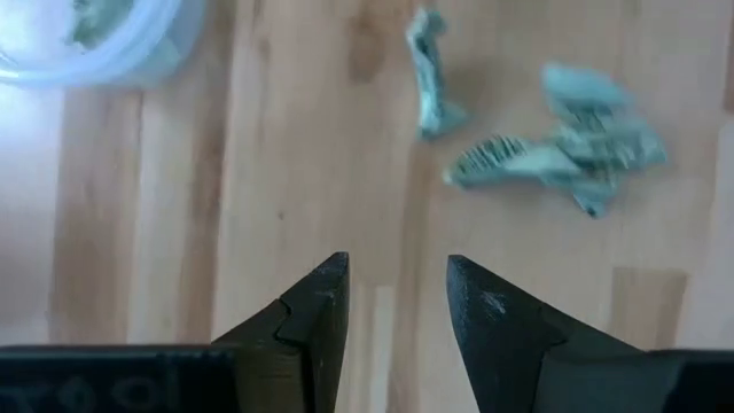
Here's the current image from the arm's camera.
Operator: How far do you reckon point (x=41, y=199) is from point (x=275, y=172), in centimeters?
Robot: 12.4 cm
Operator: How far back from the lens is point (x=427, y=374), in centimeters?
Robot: 17.1 cm
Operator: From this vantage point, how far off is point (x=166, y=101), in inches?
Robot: 7.1 in
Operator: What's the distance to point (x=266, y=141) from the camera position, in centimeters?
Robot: 17.7 cm
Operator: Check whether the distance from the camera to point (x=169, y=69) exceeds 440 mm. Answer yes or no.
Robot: No
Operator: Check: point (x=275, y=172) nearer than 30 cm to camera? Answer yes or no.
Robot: Yes
